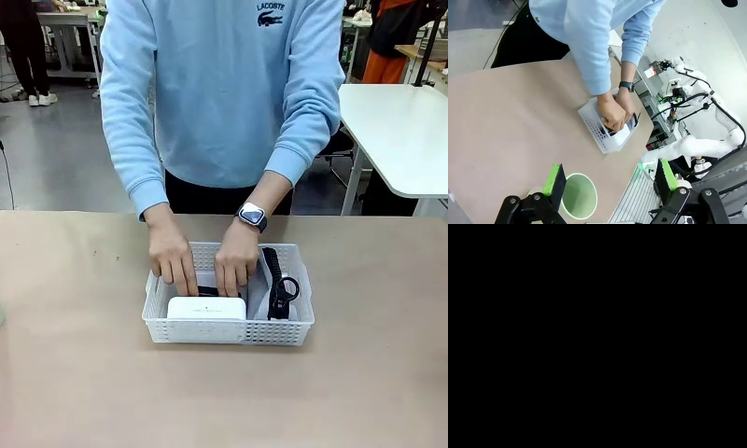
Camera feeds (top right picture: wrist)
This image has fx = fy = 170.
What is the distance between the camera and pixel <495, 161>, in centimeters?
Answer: 33.0 centimeters.
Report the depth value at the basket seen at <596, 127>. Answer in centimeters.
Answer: 60.4 centimeters.
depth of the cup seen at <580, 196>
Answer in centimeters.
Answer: 32.7 centimeters.
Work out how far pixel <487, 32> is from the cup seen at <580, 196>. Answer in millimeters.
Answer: 1785 millimeters.
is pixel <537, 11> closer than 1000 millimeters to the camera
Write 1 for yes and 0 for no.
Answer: 1
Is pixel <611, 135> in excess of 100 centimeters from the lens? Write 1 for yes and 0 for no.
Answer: 0
